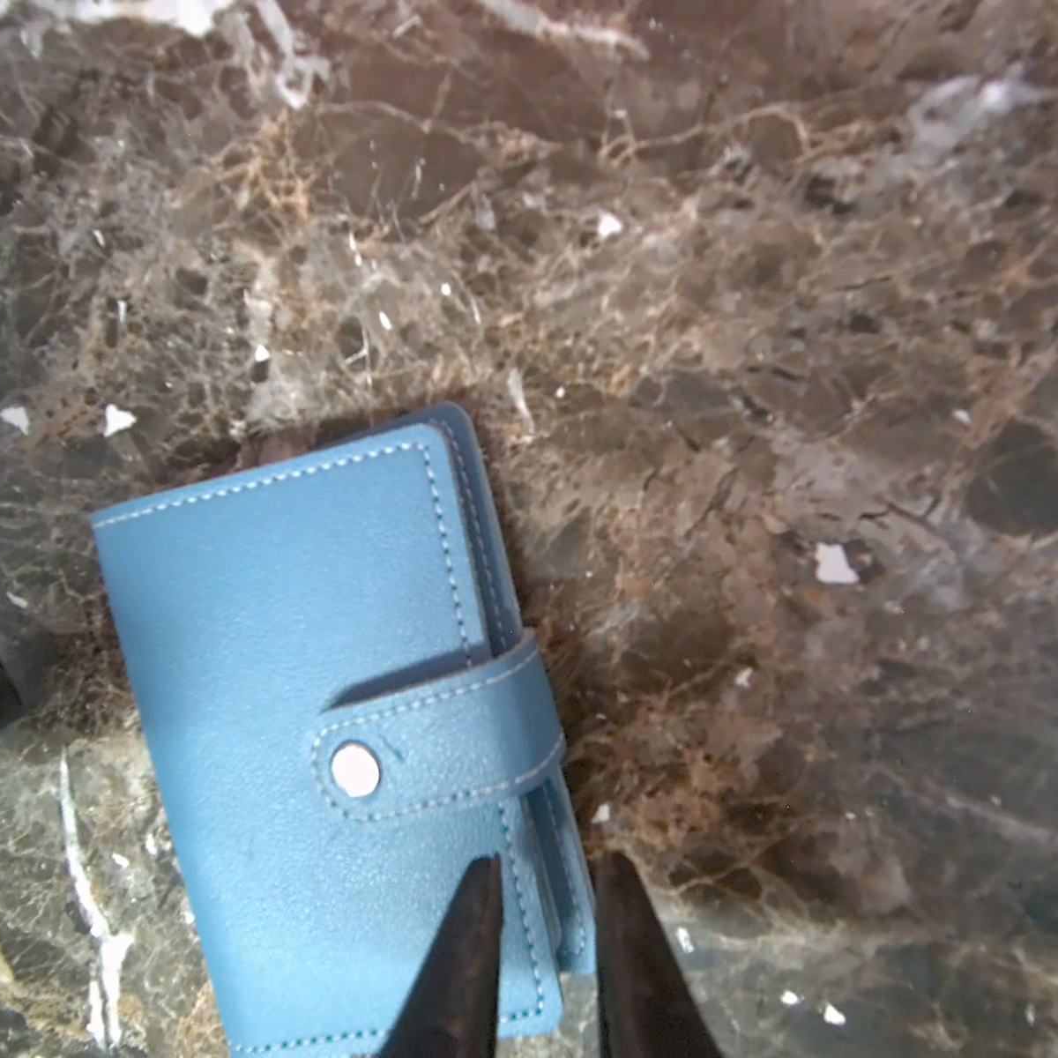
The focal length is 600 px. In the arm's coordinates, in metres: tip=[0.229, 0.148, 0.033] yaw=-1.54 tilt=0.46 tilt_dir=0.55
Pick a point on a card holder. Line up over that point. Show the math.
Card holder: at (335, 666)
Going straight down, the gripper lands at: (551, 850)
Error right in the image ≈ -0.038 m
Error up in the image ≈ 0.029 m
Image right, in the arm's axes = (cos(yaw), sin(yaw)) = (cos(-1.54), sin(-1.54)) = (0.031, -1.000)
Image up, in the arm's axes = (-sin(yaw), cos(yaw)) = (1.000, 0.031)
Move = error right × image right + error up × image up = -0.038 × (0.031, -1.000) + 0.029 × (1.000, 0.031) = (0.028, 0.039) m
Target = tip + move = (0.229, 0.148) + (0.028, 0.039) = (0.257, 0.187) m
Length of the move = √(0.028² + 0.039²) = 0.048 m
Lined up to begin with (within 0.02 m)? 0.048 ≥ 0.02, so no
